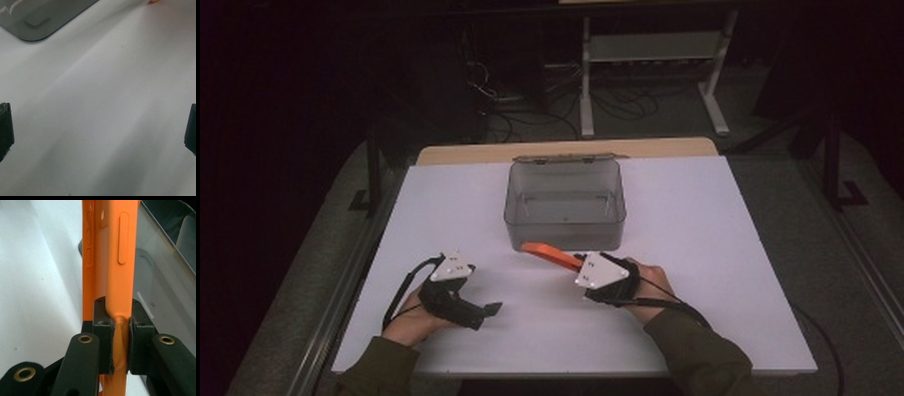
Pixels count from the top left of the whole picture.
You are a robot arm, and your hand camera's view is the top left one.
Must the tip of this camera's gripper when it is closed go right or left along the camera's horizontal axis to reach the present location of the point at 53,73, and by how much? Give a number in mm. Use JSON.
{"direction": "left", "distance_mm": 39}

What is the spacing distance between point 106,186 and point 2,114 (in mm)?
76

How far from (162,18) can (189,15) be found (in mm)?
32

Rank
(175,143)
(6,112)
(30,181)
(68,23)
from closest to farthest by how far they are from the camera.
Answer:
(6,112) < (30,181) < (175,143) < (68,23)

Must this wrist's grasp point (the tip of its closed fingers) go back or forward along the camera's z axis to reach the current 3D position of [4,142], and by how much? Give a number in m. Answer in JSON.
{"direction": "back", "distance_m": 0.037}

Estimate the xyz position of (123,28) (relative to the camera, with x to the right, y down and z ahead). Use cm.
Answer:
(2.6, -7.2, 18.3)

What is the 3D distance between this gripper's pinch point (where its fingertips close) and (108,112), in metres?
0.024

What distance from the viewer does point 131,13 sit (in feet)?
0.644

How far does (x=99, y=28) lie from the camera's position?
181mm

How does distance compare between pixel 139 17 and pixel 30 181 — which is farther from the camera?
pixel 139 17

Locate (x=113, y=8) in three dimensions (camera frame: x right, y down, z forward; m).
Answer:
(0.017, -0.100, 0.199)

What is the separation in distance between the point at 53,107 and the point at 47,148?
0.031m

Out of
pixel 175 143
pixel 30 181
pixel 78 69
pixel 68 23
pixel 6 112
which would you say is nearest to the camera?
pixel 6 112

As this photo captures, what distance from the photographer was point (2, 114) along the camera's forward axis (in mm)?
75

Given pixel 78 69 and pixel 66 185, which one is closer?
pixel 66 185

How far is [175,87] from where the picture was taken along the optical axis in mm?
152

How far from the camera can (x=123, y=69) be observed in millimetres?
157

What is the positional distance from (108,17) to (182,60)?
3.40 inches

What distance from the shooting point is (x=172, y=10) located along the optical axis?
20.4 cm

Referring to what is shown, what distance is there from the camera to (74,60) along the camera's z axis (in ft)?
0.518

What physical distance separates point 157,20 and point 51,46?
11.6 cm

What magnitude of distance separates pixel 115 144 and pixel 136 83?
0.056 metres

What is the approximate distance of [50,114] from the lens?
0.427 ft

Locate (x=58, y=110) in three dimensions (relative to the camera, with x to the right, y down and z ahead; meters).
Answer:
(-0.030, 0.010, 0.133)

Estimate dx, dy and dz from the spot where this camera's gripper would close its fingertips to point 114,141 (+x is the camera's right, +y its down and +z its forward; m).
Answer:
(0.011, 0.024, 0.012)

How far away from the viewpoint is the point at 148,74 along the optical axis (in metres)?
0.157

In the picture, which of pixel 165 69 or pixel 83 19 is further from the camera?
pixel 83 19
